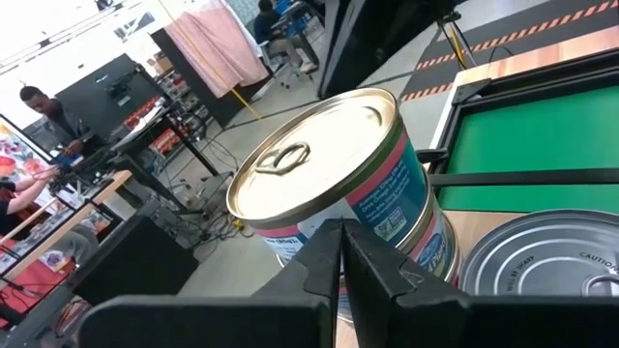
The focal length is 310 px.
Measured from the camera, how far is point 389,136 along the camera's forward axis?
4.33 inches

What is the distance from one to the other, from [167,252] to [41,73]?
314.2 centimetres

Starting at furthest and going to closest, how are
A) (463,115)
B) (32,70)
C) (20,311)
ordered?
(32,70) > (20,311) > (463,115)

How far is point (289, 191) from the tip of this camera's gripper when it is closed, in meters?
0.024

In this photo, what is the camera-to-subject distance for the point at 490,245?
6.20 inches

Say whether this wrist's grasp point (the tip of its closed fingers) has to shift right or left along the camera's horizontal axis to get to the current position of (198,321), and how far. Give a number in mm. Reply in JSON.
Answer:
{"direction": "left", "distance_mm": 23}

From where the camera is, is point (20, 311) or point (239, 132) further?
point (239, 132)

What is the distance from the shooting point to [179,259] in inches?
90.97

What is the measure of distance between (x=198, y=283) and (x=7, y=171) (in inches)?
112.24

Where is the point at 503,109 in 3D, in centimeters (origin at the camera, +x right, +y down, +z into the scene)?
(31.4, -11.1, 51.1)

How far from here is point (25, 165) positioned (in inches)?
135.03

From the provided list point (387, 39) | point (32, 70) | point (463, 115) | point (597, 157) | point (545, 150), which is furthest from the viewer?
point (32, 70)

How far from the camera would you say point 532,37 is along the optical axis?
84.22 inches

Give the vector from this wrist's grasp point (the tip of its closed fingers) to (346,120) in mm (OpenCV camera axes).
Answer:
(5, -43, 24)

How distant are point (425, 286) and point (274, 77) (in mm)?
5407

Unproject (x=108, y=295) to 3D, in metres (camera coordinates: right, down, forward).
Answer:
(-1.292, 0.752, 1.969)

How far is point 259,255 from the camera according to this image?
207.5 centimetres

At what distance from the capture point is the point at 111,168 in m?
2.581

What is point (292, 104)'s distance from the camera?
4.116 meters

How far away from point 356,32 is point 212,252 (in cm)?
251.5

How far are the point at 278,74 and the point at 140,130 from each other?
294.1 cm

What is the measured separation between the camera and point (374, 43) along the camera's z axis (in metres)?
0.170

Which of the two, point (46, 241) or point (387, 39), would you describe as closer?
point (387, 39)

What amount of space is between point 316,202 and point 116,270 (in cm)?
237.0

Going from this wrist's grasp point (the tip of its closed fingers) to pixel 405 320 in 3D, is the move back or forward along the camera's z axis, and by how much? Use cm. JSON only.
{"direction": "back", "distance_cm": 5.7}

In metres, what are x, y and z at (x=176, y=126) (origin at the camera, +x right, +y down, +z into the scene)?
(-1.275, -0.477, 2.932)
